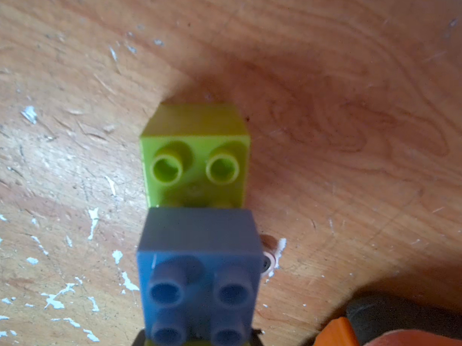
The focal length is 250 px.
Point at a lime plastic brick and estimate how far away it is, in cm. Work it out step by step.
Pixel: (195, 138)
Opposite edges: (142, 155), (249, 155)
Apparent span = 249 - 142 = 107 px
Real span ≈ 3.1 cm
Depth = focal length · real span / apparent span = 250 · 3.1 / 107 = 7.2 cm
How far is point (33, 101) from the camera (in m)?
0.106
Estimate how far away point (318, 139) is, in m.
0.110
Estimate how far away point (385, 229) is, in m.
0.132
